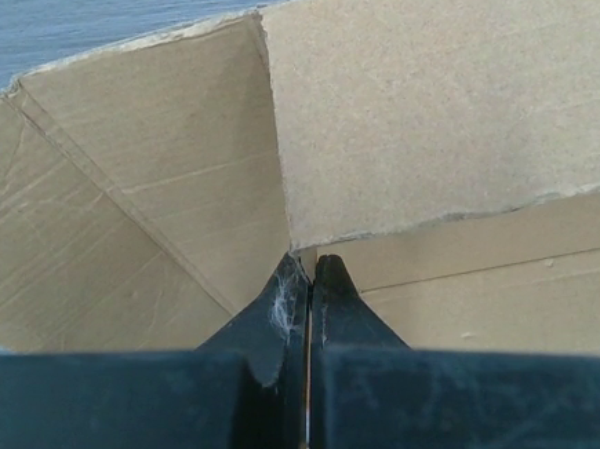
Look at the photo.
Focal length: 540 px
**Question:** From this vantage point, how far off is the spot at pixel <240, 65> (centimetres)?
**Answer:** 14.9 cm.

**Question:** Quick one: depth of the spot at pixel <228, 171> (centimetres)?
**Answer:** 18.4 cm.

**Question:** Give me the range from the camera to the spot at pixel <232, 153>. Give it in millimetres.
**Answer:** 177 mm.

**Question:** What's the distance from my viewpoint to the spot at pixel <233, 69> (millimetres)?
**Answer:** 150 mm.

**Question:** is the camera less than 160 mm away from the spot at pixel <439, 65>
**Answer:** Yes.

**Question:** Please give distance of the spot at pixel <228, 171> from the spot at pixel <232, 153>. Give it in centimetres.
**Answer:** 0.9 cm.

